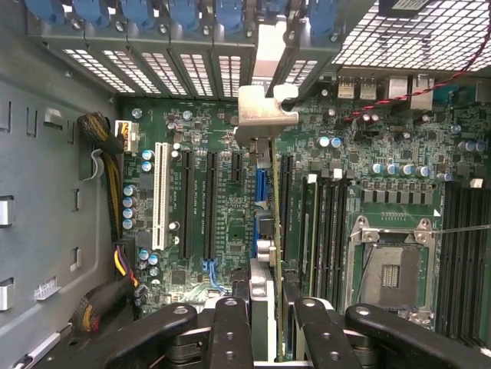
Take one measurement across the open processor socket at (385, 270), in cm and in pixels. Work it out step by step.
Real span ≈ 7.5 cm
Opposite edges: (347, 269), (431, 272)
Span in the image = √((431 − 347)² + (272 − 269)²) = 84 px
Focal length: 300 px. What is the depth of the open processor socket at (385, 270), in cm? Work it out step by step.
Depth = focal length × real span ÷ span in the image = 300 × 7.5 ÷ 84 = 26.8 cm
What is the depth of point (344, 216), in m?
0.254
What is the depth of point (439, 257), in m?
0.261
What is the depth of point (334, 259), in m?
0.256
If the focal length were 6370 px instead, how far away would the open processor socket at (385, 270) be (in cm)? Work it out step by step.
Depth = focal length × real span ÷ span in the image = 6370 × 7.5 ÷ 84 = 568.8 cm
